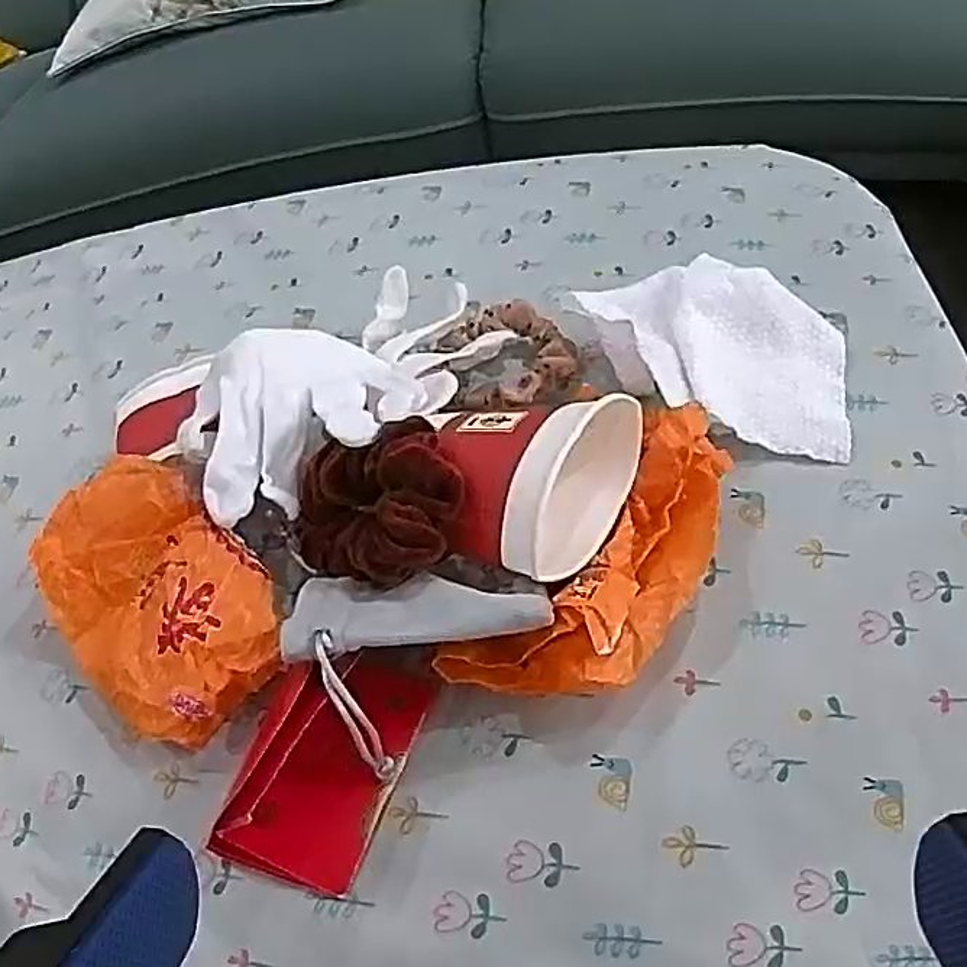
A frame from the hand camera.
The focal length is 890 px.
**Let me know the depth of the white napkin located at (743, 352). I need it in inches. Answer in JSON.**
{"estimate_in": 15.9}

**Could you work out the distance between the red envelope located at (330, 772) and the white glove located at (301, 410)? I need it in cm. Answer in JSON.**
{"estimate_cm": 15.1}

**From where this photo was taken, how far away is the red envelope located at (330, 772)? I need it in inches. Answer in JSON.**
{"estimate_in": 12.4}

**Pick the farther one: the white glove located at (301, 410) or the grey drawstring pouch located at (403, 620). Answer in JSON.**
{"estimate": "white glove"}

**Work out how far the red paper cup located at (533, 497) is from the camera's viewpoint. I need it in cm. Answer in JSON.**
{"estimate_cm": 32.1}

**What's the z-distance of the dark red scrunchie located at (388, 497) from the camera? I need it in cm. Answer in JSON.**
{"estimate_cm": 33.0}

